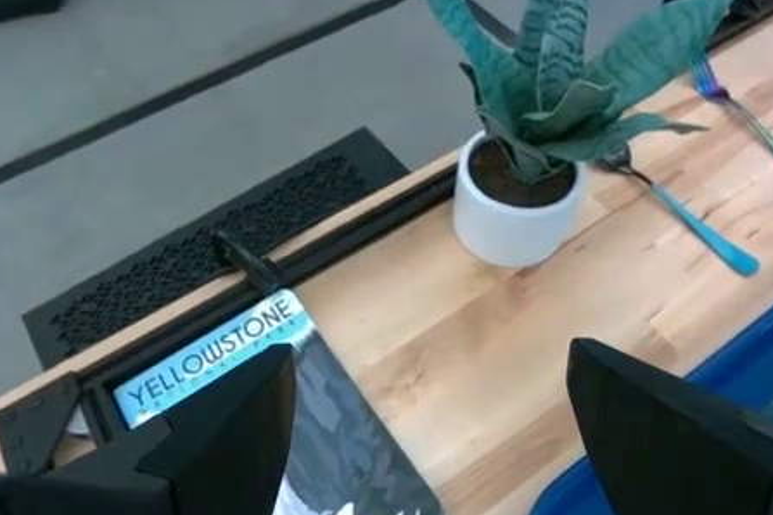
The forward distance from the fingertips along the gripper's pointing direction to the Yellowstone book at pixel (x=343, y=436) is 23.4 cm.
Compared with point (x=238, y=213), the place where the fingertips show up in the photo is lower.
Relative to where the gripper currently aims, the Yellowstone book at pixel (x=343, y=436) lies 3.6 cm left and 19.1 cm down.
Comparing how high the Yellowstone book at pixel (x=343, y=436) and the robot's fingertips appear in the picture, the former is lower.
